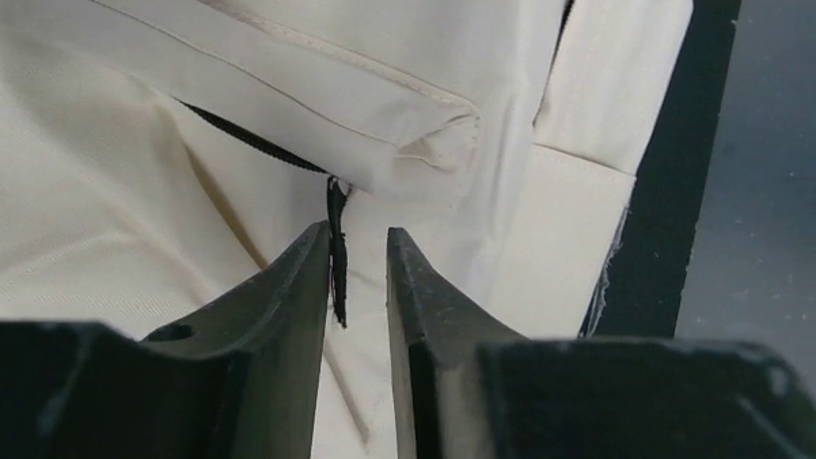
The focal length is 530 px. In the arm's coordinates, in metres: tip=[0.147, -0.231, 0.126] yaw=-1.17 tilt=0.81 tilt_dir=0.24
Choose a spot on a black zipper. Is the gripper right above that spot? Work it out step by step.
Black zipper: at (337, 190)
Going straight down, the gripper lands at: (341, 209)
Offset right in the image ≈ -0.001 m
Offset up in the image ≈ 0.007 m
Image right, in the arm's axes = (cos(yaw), sin(yaw)) = (cos(-1.17), sin(-1.17)) = (0.390, -0.921)
Image up, in the arm's axes = (-sin(yaw), cos(yaw)) = (0.921, 0.390)
Move = offset right * image right + offset up * image up = -0.001 * (0.390, -0.921) + 0.007 * (0.921, 0.390) = (0.006, 0.004) m
Target = tip + move = (0.147, -0.231) + (0.006, 0.004) = (0.153, -0.227) m
Length of the move = sqrt(0.006^2 + 0.004^2) = 0.007 m
Lined up (within 0.02 m)? 0.007 < 0.02, so yes
